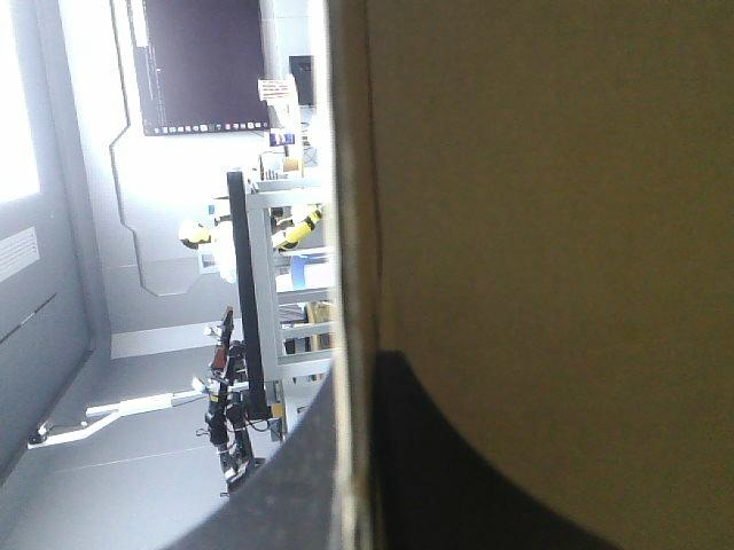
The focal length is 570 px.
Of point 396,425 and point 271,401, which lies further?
point 271,401

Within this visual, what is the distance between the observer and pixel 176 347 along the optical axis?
5426 millimetres

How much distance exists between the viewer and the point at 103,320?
532.9 cm

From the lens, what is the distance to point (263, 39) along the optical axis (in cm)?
492.2

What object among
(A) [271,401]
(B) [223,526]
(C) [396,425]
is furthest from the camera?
(A) [271,401]

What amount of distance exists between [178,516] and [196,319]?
2.442 meters

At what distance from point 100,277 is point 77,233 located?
45.9cm

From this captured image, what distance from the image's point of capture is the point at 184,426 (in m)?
3.984

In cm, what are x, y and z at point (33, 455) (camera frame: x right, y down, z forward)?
(-216.6, 138.3, 377.9)

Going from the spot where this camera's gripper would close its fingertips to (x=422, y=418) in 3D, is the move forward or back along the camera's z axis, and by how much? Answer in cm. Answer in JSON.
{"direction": "back", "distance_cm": 3.2}

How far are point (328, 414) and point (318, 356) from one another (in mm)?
1911

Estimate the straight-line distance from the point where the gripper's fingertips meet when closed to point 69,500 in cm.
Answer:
406.5

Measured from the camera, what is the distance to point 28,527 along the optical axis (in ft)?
10.806

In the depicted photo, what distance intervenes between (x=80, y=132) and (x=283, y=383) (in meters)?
3.845

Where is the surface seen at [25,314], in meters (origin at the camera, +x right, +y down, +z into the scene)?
(-2.386, 0.485, 4.065)

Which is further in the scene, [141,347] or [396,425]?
[141,347]

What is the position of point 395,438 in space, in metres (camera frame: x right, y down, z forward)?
(0.005, 0.028, 0.084)

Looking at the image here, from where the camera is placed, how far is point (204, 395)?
6.392ft

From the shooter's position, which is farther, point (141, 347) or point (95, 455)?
point (141, 347)

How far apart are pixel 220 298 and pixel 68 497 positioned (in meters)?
2.337

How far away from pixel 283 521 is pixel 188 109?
17.311ft

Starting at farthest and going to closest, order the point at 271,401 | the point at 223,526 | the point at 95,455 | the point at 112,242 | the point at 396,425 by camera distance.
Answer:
the point at 112,242 → the point at 95,455 → the point at 271,401 → the point at 396,425 → the point at 223,526

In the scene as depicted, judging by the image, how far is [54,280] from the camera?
456.8cm

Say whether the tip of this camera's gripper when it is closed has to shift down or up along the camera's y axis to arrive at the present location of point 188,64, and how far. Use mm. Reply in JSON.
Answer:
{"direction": "up", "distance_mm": 1586}

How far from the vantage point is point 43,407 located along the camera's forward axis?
13.902 feet

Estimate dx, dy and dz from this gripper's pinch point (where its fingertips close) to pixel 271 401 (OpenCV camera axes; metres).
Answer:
(-0.316, 0.505, 1.839)

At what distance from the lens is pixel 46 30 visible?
4.591 meters
